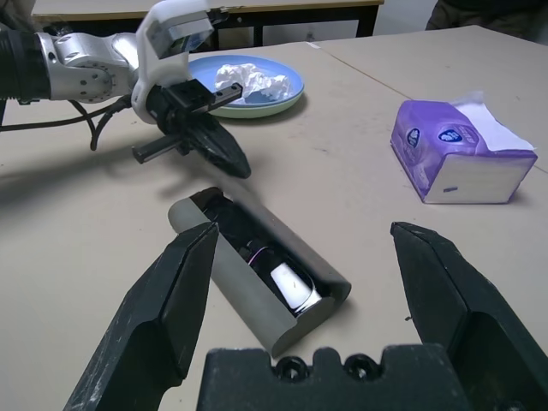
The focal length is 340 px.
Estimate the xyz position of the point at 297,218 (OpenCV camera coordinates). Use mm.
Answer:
(27, 14, 320)

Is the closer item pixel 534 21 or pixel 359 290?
pixel 359 290

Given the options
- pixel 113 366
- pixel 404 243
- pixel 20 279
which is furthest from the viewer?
pixel 20 279

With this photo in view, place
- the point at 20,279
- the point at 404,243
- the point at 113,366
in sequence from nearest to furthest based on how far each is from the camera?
the point at 113,366 → the point at 404,243 → the point at 20,279

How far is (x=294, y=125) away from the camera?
1.536 ft

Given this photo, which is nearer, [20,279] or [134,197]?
[20,279]

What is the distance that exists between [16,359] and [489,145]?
1.337 ft

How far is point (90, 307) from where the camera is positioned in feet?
0.767

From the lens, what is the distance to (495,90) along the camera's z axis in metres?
0.611

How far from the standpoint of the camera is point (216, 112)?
0.460 metres

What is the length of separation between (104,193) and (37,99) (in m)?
0.101

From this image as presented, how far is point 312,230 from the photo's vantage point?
308 mm

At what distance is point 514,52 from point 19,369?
1068 mm

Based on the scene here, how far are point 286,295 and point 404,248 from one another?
12.5 cm

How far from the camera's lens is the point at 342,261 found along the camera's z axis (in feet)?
0.923

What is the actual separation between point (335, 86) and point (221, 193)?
0.373m

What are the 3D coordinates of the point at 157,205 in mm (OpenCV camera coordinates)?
(-105, 1, 322)

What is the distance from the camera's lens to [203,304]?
0.352ft

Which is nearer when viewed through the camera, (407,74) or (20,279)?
(20,279)

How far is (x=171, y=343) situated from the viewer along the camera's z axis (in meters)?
0.081

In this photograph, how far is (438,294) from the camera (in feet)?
0.293

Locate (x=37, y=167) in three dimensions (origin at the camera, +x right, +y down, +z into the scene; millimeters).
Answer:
(-244, -38, 356)

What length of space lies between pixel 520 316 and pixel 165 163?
35.2 cm
